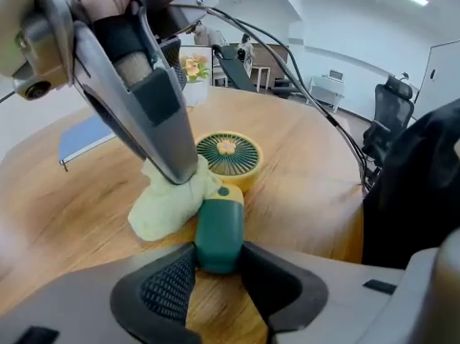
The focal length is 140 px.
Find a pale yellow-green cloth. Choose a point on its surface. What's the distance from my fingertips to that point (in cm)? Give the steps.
Where the fingertips would meet: pixel (226, 241), depth ≈ 11.0 cm
Pale yellow-green cloth: pixel (160, 208), depth ≈ 10.2 cm
Forward = object depth - fingertip depth = 10.2 - 11.0 = -0.8 cm
Right of the fingertips ≈ -4.9 cm
Down from the fingertips ≈ -2.8 cm
Total distance = √(forward² + right² + down²) = √((-0.8)² + (-4.9)² + (-2.8)²) = 5.7 cm
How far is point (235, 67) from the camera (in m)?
1.10
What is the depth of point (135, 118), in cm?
5.7
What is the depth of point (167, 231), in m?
0.11
